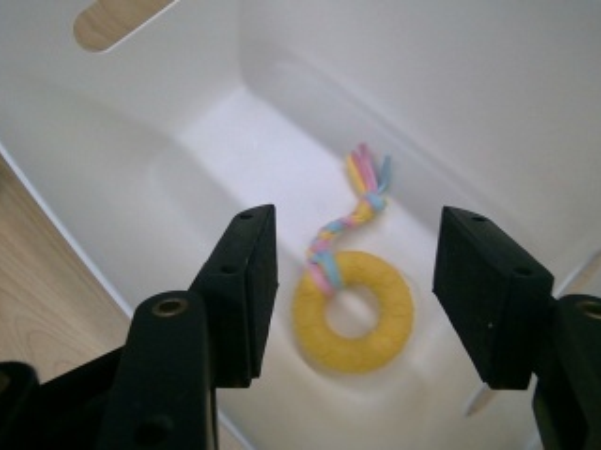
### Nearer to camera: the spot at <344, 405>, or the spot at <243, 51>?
The spot at <344, 405> is closer.

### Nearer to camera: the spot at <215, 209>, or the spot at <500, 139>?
The spot at <500, 139> is closer.

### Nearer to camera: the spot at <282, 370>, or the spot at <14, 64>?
The spot at <14, 64> is closer.

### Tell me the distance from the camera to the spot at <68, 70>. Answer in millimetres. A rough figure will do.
The spot at <68, 70> sits about 222 mm away.

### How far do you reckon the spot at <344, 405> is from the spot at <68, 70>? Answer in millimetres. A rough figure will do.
239 mm

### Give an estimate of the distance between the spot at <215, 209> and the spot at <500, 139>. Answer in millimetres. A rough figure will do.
That's roughly 183 mm.

